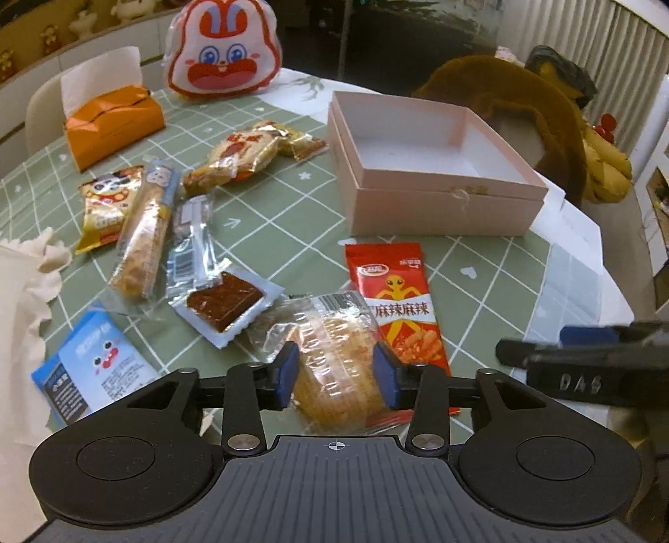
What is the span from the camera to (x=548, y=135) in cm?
52.1

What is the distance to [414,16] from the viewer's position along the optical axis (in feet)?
4.792

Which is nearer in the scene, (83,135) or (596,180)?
(83,135)

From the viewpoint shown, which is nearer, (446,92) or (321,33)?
(446,92)

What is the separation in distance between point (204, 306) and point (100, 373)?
0.091m

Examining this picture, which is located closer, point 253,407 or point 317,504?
point 317,504

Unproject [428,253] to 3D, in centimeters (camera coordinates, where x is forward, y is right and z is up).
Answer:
(27.0, 8.3, 2.0)

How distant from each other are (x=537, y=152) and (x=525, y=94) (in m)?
0.166

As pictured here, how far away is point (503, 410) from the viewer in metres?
0.067

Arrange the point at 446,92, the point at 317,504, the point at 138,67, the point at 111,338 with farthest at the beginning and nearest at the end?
1. the point at 446,92
2. the point at 138,67
3. the point at 111,338
4. the point at 317,504

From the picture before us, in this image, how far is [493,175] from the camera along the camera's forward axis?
1.120 ft

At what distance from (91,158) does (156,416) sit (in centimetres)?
44.8

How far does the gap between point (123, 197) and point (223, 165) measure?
0.369ft

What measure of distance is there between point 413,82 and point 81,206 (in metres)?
2.157

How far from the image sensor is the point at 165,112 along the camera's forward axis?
43.9 centimetres

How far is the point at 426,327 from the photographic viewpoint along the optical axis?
0.211 meters

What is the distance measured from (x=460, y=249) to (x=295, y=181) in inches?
7.19

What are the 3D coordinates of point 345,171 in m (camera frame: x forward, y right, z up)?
(0.274, 0.010, 0.095)

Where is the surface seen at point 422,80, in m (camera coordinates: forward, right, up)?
(1.768, 0.594, 1.330)

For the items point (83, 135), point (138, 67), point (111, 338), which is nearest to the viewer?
point (111, 338)

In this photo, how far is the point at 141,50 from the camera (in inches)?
31.85

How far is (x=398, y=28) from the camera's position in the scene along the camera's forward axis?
1586 millimetres

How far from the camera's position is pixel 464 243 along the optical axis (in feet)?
0.929
